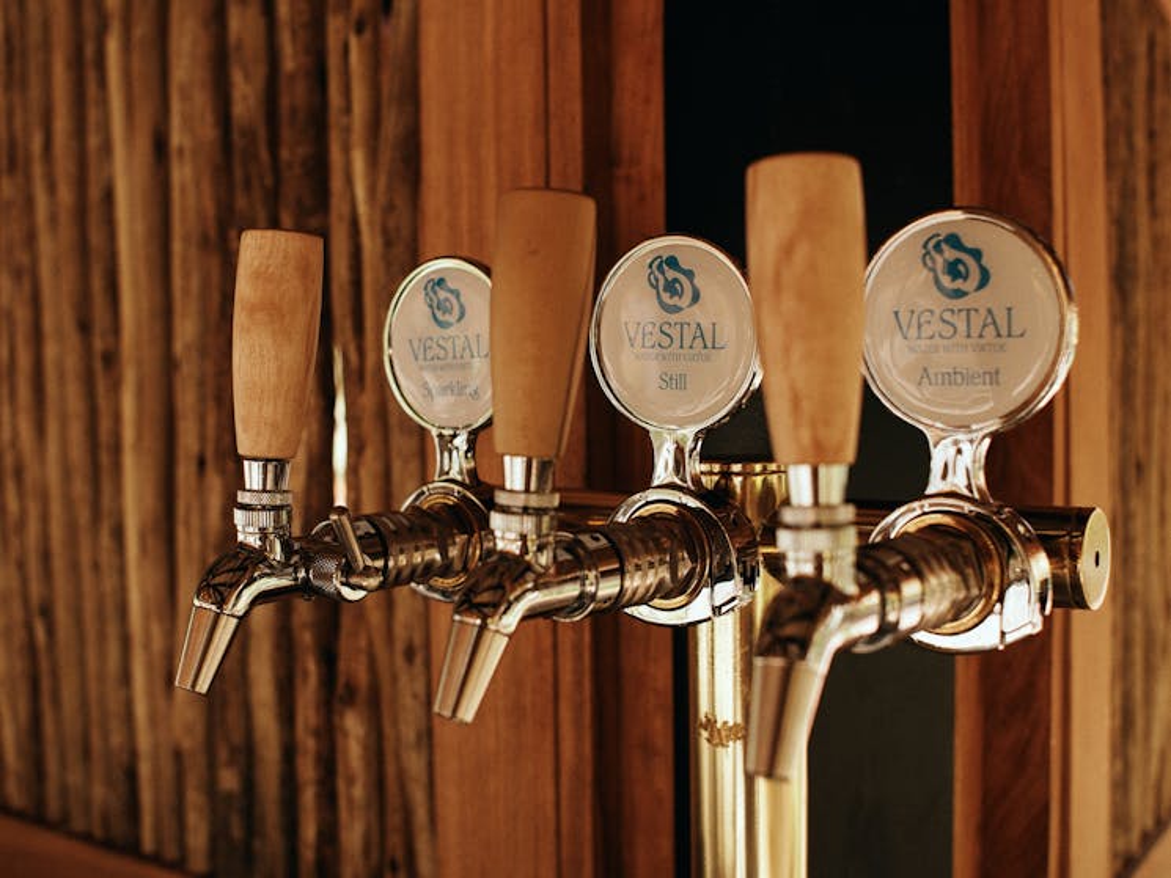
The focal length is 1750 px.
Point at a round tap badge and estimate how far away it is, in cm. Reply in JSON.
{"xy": [967, 322], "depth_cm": 69.8}
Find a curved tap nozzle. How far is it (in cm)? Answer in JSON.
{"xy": [319, 574], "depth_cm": 71.7}
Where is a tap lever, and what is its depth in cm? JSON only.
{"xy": [810, 302], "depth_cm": 55.9}
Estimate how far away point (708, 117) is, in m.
0.917
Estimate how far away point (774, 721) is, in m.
0.553
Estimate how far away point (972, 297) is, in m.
0.695
